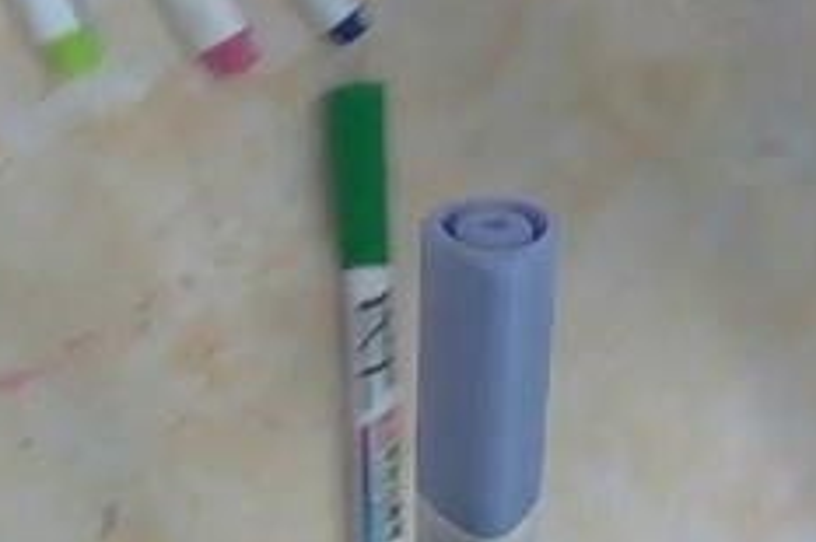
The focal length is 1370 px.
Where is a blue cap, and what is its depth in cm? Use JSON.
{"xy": [485, 246], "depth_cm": 11.4}
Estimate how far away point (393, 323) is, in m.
0.315
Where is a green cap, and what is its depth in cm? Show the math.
Position in the image: (351, 106)
Edge pixels: (354, 85), (360, 263)
Span in pixels = sqrt((360 - 354)^2 + (263 - 85)^2) = 178 px
Physical span: about 3.9 cm
Distance = focal length * physical span / span in pixels = 1370 * 3.9 / 178 = 30.0 cm
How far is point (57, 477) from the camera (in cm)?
28.2
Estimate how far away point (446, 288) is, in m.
0.116
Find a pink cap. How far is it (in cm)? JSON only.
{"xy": [236, 54], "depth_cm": 28.7}
